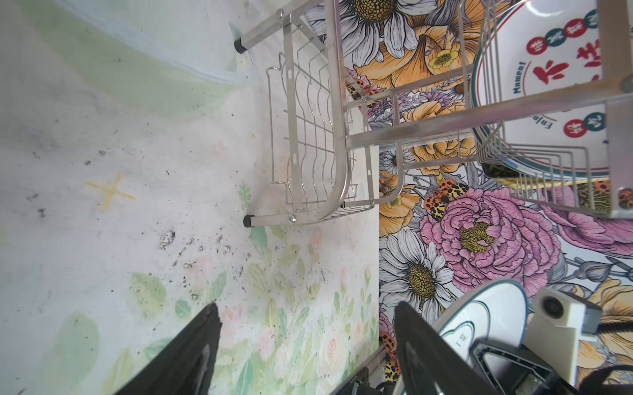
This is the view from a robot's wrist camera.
[request] How far must the jaws travel forward to reach the level of the plate at <548, 37>, in centimeters? Reply in plain English.
[reply] The forward distance from the fingertips along the tool axis to the plate at <548, 37> is 22.3 centimeters.
[request] What vertical offset, in the gripper frame, lies between the plate at <548, 37> and the gripper's approach axis, in centimeters? Reply in plain English.
[reply] The up/down offset of the plate at <548, 37> from the tool axis, in the gripper frame, is 11.9 centimeters up.
[request] Do I correct left or right to get aligned with the plate at <548, 37>? Reply in plain English.
[reply] Horizontally, the plate at <548, 37> is offset from the gripper to the right.
